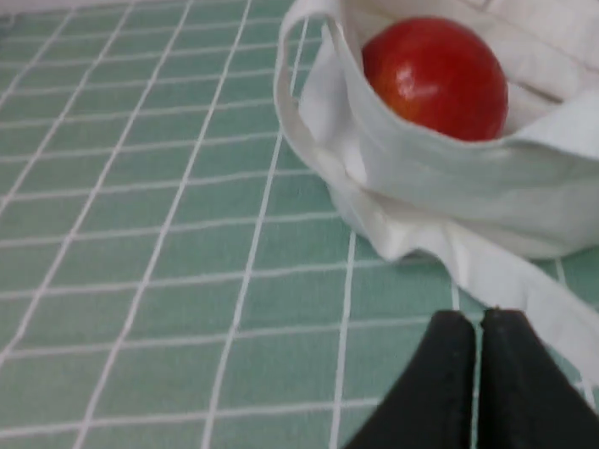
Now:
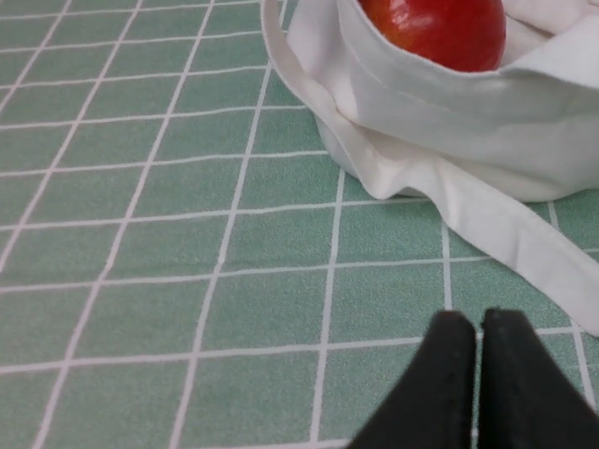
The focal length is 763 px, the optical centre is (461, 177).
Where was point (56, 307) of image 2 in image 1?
[76, 368]
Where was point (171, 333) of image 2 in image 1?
[188, 393]
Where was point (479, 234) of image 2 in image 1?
[488, 292]
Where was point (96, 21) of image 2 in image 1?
[114, 93]
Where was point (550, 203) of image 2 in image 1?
[557, 261]
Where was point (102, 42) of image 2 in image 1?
[118, 113]
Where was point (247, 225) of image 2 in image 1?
[261, 287]
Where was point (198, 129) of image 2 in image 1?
[213, 194]
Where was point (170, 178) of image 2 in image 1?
[186, 242]
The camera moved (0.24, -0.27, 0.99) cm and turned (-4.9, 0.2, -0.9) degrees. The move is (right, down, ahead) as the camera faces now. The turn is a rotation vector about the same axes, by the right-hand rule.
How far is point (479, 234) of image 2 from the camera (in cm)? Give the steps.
In image 1: (488, 292)
Lens distortion: small
Corrected for the turn = (488, 292) rotated by (4.9, -0.2, 0.9) degrees = (484, 226)
Parallax in y = 226 - 234 = -8 px, too small to triangulate
Depth by eye ≈ 31.4 cm
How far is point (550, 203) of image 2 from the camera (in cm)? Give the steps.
In image 1: (557, 261)
Lens distortion: small
Corrected for the turn = (557, 261) rotated by (4.9, -0.2, 0.9) degrees = (553, 197)
Parallax in y = 197 - 203 = -6 px, too small to triangulate
Depth by eye ≈ 33.6 cm
